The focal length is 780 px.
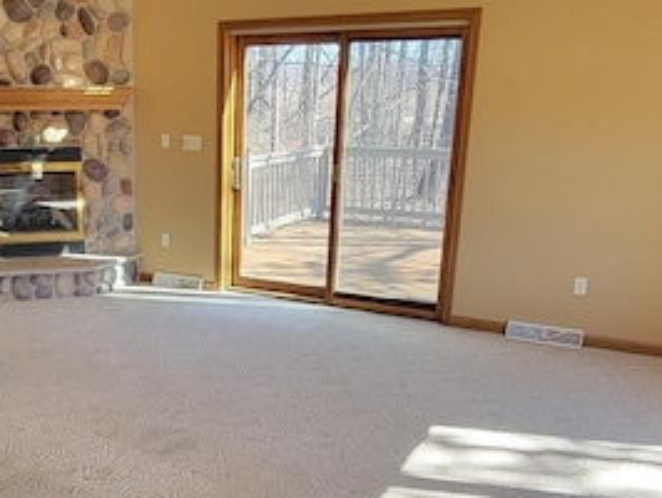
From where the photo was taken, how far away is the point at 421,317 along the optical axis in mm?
5522

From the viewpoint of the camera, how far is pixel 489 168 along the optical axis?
518 centimetres

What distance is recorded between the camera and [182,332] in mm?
4933

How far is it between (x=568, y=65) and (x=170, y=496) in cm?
345

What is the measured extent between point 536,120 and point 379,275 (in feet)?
4.80

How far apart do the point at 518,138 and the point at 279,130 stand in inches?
66.9

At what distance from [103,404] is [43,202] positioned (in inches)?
110

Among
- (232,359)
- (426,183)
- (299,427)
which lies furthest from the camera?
(426,183)

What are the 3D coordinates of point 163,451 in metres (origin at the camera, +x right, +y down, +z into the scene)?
(-0.73, 0.88, 3.24)

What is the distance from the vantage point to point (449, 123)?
17.6ft

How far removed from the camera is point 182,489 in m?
2.94

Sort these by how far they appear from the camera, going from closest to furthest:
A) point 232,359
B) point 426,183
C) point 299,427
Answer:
point 299,427
point 232,359
point 426,183

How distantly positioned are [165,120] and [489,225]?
97.4 inches

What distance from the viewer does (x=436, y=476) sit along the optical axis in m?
3.24

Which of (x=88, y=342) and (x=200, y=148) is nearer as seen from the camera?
(x=88, y=342)

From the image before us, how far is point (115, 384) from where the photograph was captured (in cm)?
397

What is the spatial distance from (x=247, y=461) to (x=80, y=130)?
364cm

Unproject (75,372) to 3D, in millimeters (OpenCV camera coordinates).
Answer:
(-1422, 686, 4108)

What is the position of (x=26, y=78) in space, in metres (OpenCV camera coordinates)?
(-2.31, -1.30, 5.67)

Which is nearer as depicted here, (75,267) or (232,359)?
(232,359)

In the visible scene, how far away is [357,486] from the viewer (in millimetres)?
3095

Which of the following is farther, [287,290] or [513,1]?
[287,290]

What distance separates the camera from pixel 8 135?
570 centimetres
